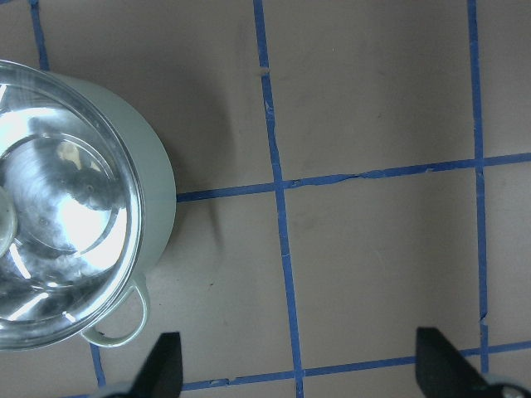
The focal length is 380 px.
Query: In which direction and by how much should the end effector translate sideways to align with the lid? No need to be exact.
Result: left by 218mm
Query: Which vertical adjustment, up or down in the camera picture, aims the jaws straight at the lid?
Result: up
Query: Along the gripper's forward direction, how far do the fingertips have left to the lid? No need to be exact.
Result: 246mm
